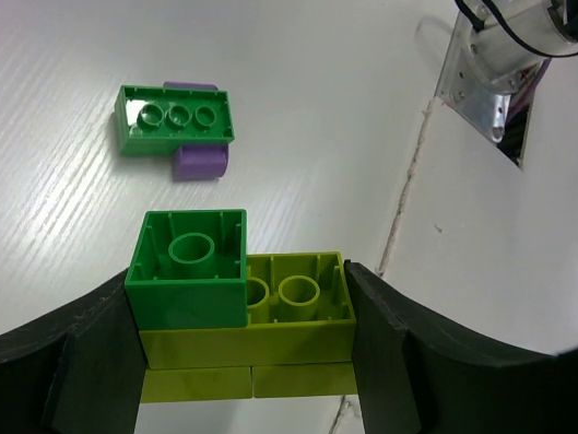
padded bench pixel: not in this picture
